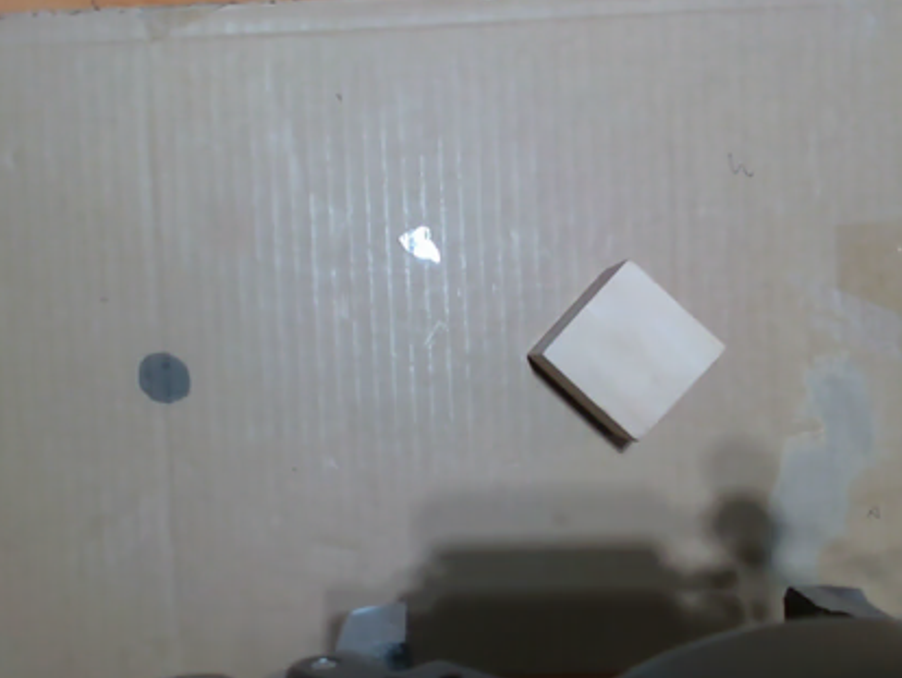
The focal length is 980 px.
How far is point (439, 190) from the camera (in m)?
0.419
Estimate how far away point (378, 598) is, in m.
0.422
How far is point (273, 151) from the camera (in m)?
0.419
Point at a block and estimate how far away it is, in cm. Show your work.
Position in the image: (626, 354)
Edge pixels: (574, 305), (679, 401)
Apparent size = sqrt((679 - 574)^2 + (401 - 305)^2) = 142 px
True size ≈ 5.3 cm
Depth = focal length * true size / apparent size = 980 * 5.3 / 142 = 36.6 cm
